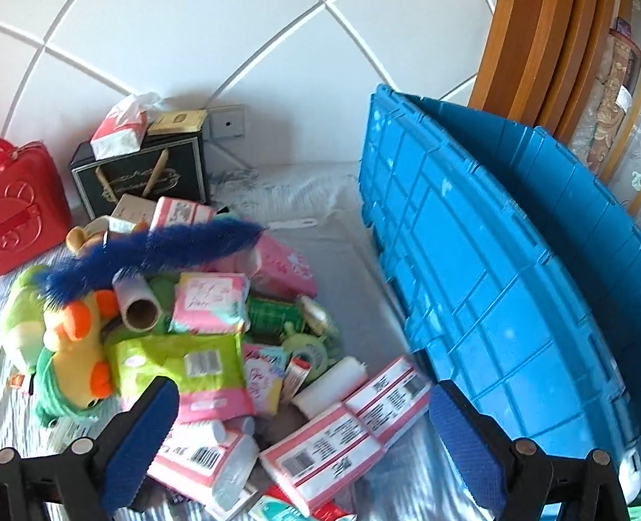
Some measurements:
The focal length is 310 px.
farther target (pixel (47, 169), pixel (263, 433)):
Pixel (47, 169).
closer to camera (pixel (390, 130) vs pixel (163, 395)):
Pixel (163, 395).
point-to-point distance pixel (271, 317)–pixel (390, 130):
12 in.
pixel (271, 317) depth (from camera):
16 in.
distance from camera to pixel (369, 445):
12 in.
pixel (394, 107) camera distance:
16 in.
